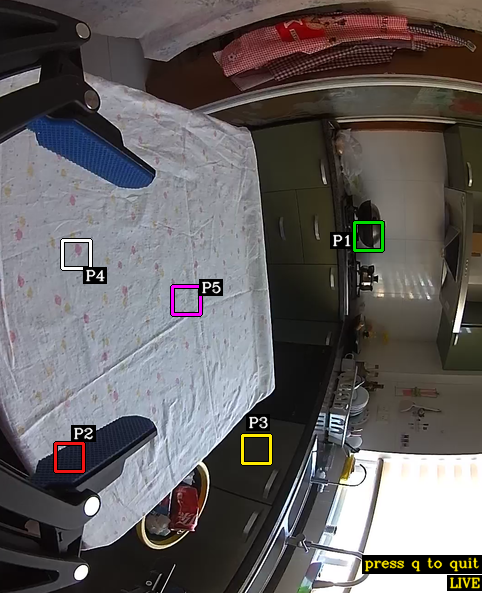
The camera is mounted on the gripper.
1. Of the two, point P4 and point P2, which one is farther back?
Point P4, it's more distant.
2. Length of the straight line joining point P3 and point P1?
Just about 140 cm.
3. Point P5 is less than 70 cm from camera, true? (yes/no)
yes
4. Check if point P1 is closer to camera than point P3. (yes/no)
no
